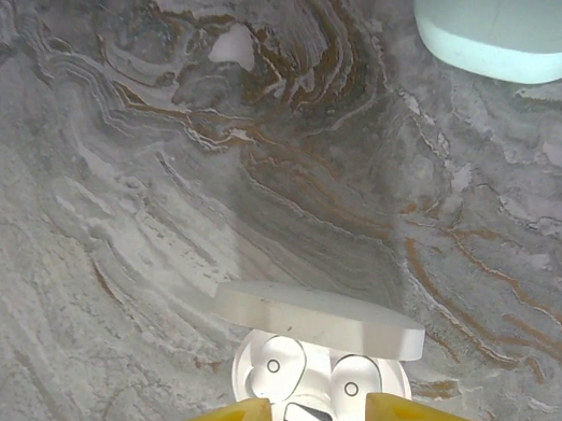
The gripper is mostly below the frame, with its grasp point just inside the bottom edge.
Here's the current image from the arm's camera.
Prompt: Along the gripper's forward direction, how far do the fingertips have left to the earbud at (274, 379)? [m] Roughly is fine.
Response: The earbud at (274, 379): 0.03 m.

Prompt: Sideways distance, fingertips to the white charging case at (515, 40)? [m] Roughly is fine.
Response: Roughly 0.05 m to the right.

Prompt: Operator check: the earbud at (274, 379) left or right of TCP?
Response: left

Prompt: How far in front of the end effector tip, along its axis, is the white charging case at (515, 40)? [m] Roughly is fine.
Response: Around 0.06 m forward.

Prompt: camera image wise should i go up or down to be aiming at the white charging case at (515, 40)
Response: Shift up, then it points at the white charging case at (515, 40).

